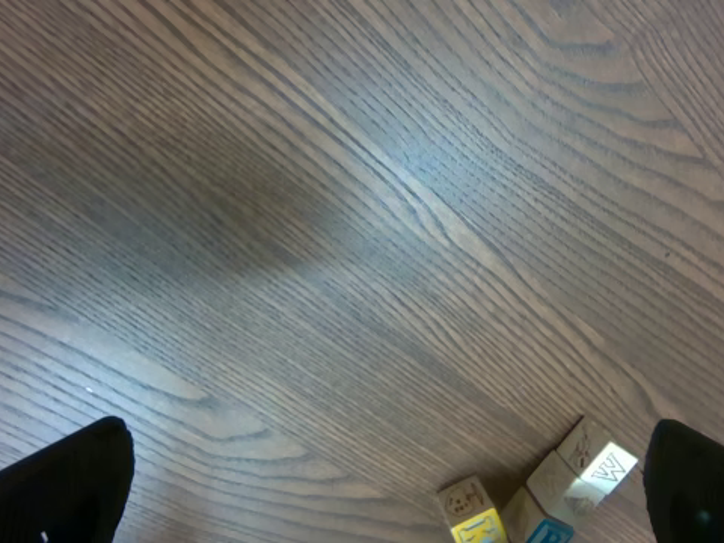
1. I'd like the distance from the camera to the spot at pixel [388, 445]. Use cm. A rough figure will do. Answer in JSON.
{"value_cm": 30}
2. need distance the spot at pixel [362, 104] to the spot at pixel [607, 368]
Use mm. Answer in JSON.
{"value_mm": 228}
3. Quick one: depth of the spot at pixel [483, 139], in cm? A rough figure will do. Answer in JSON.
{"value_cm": 26}
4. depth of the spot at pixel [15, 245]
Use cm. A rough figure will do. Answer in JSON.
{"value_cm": 23}
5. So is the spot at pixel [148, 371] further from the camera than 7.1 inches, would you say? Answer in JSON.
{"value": true}
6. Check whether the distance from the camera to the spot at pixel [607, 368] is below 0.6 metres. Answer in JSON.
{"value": true}
